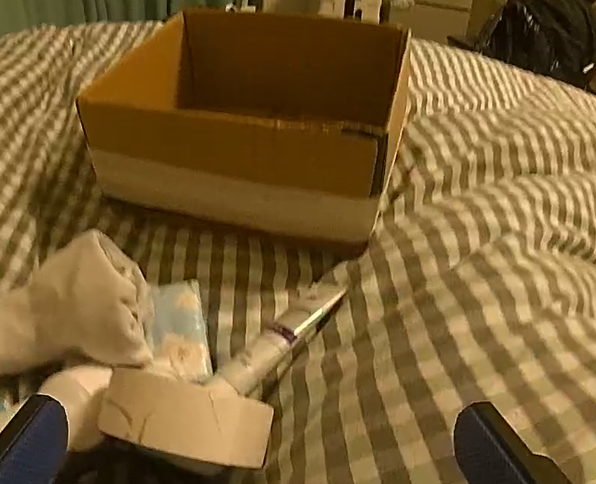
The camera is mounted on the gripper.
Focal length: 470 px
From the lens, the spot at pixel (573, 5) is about 46.4 inches away.
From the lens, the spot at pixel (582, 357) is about 6.5 inches away.
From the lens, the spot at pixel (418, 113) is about 18.8 inches away.
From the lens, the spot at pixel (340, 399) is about 7.6 inches away.
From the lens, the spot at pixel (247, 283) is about 12.5 inches away.
